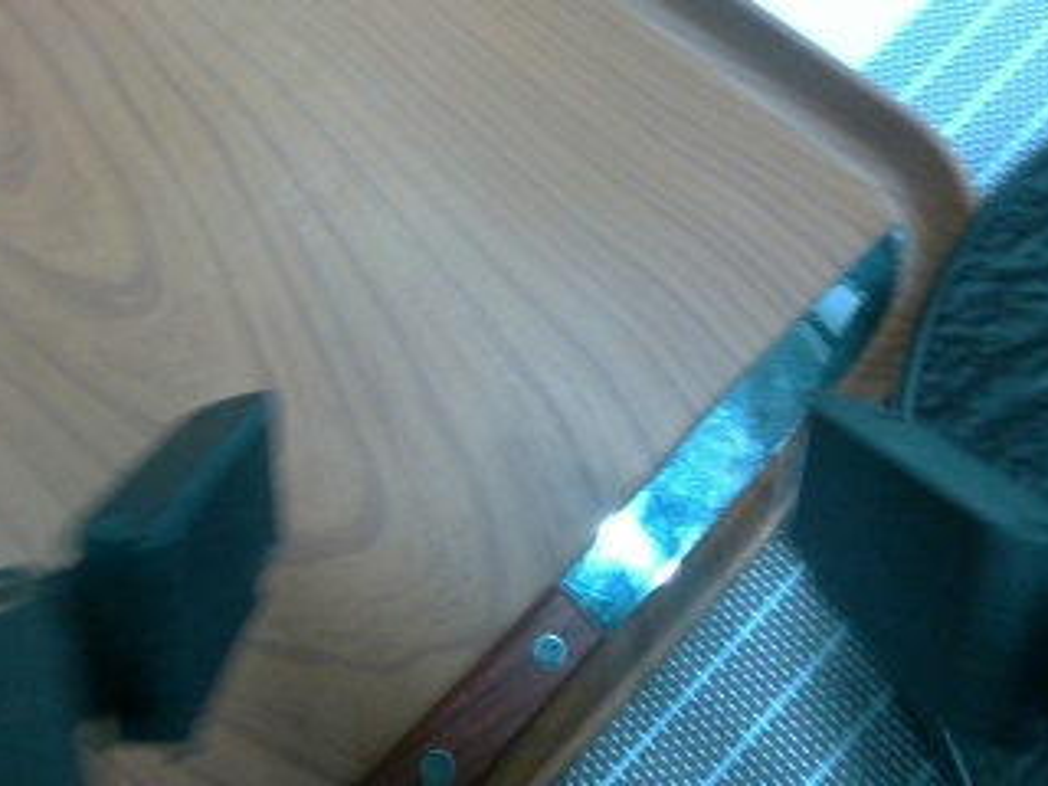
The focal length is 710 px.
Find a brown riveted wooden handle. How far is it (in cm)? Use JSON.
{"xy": [469, 728], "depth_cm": 13.0}
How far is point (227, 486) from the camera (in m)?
0.08
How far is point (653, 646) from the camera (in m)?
0.13
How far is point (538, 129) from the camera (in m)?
0.17
